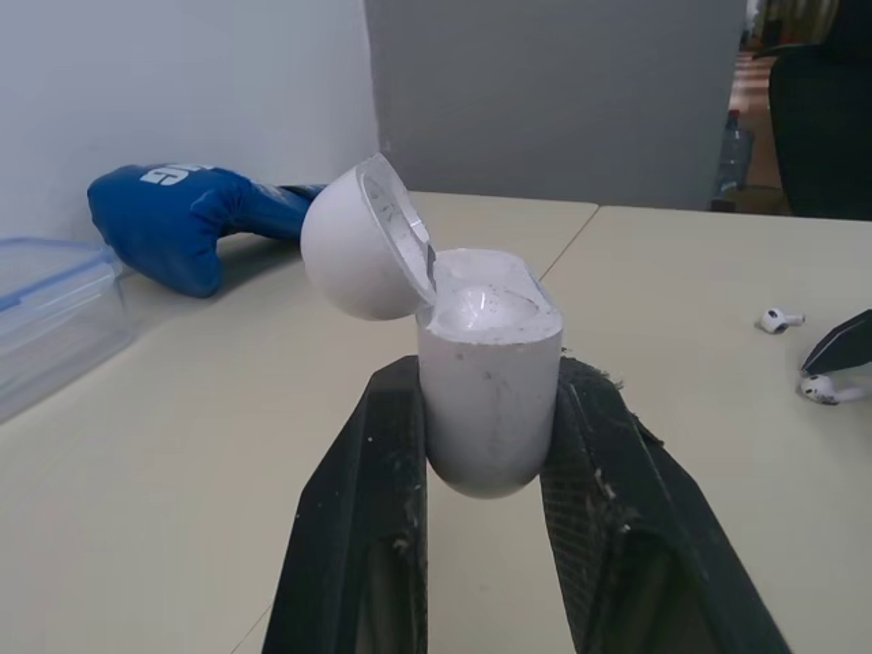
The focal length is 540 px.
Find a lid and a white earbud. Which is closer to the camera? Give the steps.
Lid: pixel (364, 241), depth ≈ 6.8 cm
White earbud: pixel (773, 320), depth ≈ 36.9 cm
Comparison: 6.8 < 36.9
Answer: lid
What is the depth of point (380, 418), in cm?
7.2
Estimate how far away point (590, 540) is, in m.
0.064
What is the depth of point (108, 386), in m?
0.379
